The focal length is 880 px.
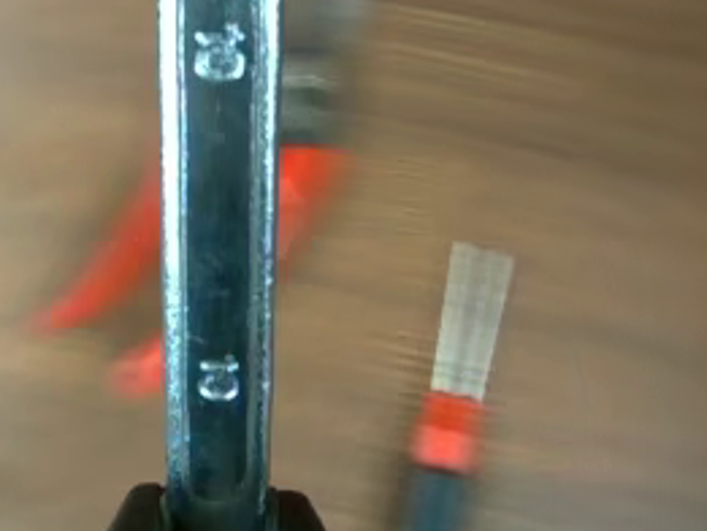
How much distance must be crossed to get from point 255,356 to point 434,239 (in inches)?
8.88

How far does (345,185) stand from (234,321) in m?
0.22

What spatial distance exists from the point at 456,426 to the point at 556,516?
0.141ft

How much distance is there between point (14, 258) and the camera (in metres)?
0.29

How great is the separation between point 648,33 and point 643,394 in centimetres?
12.0

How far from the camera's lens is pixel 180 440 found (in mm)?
81

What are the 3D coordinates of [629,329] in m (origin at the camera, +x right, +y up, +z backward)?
(0.089, -0.020, -0.308)

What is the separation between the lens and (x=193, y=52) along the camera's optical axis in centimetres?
6.8

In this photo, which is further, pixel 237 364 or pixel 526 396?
pixel 526 396

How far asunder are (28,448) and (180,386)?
0.24 meters

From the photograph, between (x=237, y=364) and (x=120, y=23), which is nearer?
(x=237, y=364)

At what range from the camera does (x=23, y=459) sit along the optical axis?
0.948ft

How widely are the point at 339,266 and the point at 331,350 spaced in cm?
2.8

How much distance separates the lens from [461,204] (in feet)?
0.99

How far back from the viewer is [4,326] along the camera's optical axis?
288 millimetres

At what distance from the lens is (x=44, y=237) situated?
0.29m

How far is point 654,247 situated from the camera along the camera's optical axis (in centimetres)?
30.8

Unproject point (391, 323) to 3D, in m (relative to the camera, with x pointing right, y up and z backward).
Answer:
(0.011, -0.019, -0.300)

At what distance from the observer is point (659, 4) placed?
0.31 meters

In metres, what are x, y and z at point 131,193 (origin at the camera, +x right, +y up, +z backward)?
(-0.076, 0.024, -0.292)

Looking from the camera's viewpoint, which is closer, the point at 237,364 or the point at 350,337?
the point at 237,364
